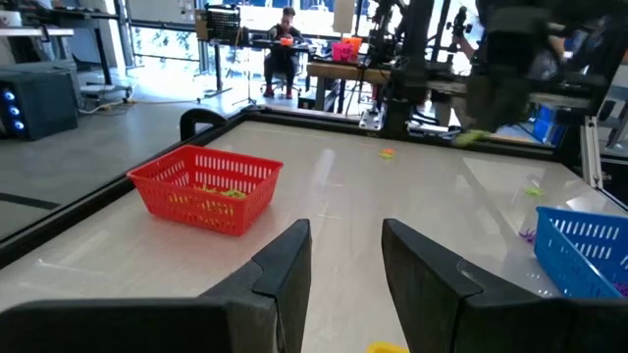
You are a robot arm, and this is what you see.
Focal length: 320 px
- Estimate the camera's range to the spot at pixel <216, 215>. Round it.
- About 0.3 m.
- Quick one: depth of the spot at pixel <119, 29>? Round it.
- About 3.4 m.
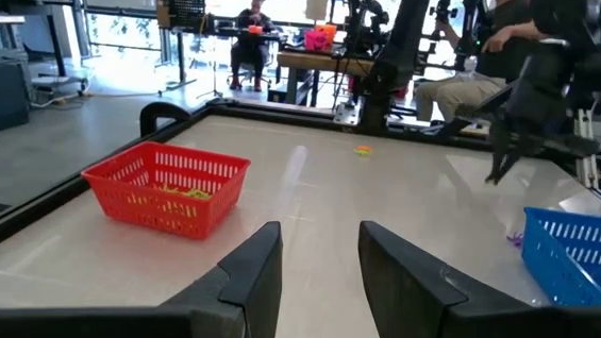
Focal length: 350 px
- Estimate the camera's range to the spot at pixel <178, 130>. Round it.
- About 0.6 m.
- Quick one: depth of the spot at pixel <209, 206>? Round it.
- About 0.3 m.
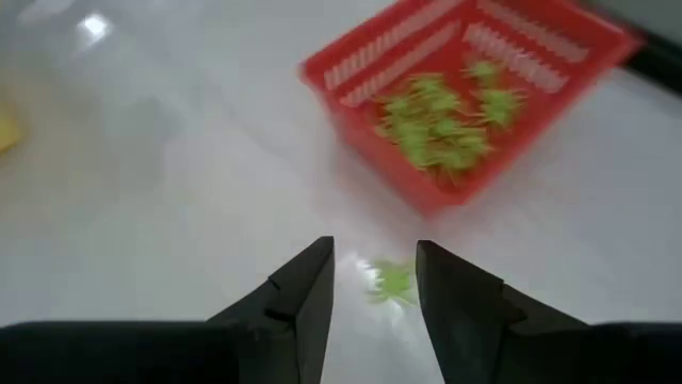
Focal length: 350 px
- Estimate the camera's range to the spot at pixel <110, 236>. Round it.
- About 0.2 m.
- Quick one: depth of the spot at pixel <627, 273>? Round it.
- About 0.2 m.
